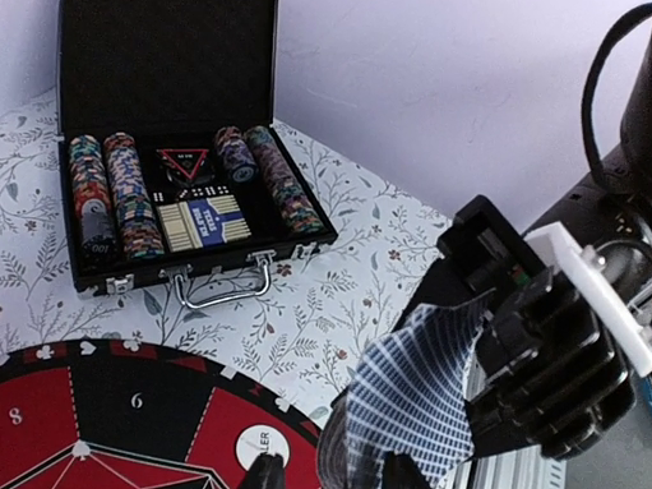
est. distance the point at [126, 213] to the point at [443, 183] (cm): 51
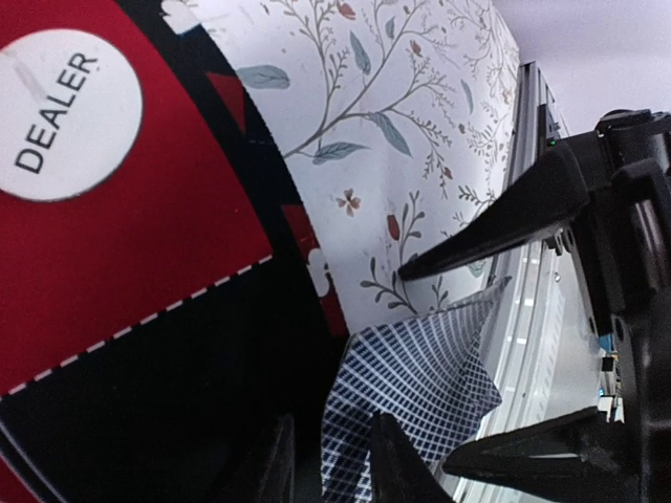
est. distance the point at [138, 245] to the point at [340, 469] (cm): 9
